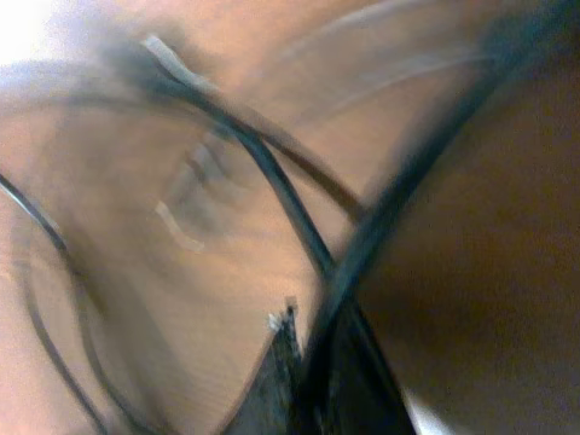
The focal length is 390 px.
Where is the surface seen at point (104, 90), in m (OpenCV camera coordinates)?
(-0.076, -0.053, 0.162)

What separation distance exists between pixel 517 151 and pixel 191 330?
0.421 feet

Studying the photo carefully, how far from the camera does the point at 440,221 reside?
7.9cm

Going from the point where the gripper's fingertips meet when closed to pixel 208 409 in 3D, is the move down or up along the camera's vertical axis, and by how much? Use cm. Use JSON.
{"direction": "down", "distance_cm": 4.2}

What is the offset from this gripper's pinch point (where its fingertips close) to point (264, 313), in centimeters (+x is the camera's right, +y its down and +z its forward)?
(-1.0, -0.5, 2.6)

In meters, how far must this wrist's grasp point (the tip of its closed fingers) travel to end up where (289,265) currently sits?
0.026

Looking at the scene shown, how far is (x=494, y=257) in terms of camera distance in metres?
0.073

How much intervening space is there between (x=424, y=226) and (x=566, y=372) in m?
0.036

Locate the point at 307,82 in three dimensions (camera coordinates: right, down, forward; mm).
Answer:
(4, -32, 94)

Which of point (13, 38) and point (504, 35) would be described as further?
point (13, 38)

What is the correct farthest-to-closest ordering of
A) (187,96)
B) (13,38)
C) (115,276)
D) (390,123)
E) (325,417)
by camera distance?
(13,38), (115,276), (187,96), (390,123), (325,417)

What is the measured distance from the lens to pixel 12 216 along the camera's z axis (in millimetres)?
297

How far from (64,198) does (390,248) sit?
0.643 feet

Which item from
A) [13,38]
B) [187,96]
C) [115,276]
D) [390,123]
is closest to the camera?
[390,123]

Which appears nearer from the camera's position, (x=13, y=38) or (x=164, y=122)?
(x=164, y=122)

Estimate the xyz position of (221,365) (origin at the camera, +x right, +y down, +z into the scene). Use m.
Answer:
(-0.025, 0.054, 0.144)

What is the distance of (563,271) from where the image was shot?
0.066 metres

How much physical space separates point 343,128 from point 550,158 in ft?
0.137

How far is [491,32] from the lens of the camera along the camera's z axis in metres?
0.066

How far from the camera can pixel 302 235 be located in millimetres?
104

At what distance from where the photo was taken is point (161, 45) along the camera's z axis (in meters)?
0.130

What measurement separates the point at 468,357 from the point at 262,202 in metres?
0.064

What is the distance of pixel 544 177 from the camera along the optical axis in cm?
6.5

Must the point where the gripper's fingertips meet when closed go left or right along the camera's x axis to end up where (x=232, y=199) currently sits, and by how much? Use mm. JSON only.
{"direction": "left", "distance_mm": 19}

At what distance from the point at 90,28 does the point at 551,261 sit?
180 mm

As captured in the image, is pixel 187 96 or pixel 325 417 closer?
pixel 325 417

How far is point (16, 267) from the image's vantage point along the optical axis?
319mm
